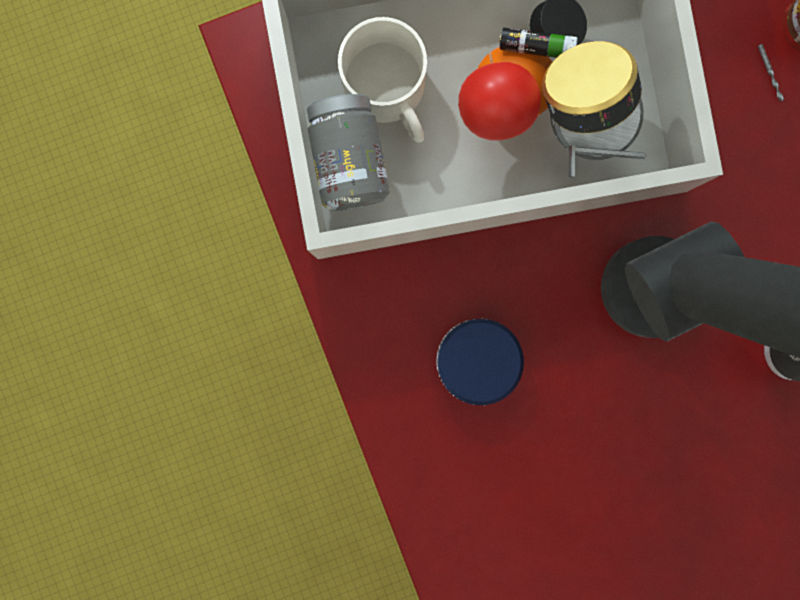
**Question:** What's the distance to the can @ 592,87 from the camera position (m)? Leave out the unit.
**Answer:** 0.916

**Question:** 0.5 m — is the battery @ 535,42 closer than that to the camera? Write 1 for yes and 0 for no.
**Answer:** 0

**Question:** Depth to the cylinder @ 560,19, please. (in m) Leave out the unit.
**Answer:** 0.990

**Question:** Is the spot at 724,342 farther from the camera than the spot at 266,237? Write 1 for yes and 0 for no.
**Answer:** 0

**Question:** How far back from the lens is the spot at 95,446 (m)? Leave out the unit.
**Answer:** 1.950

**Question:** How far is the spot at 632,327 from me, looking through this camera (m)? Leave out the unit.
**Answer:** 1.020

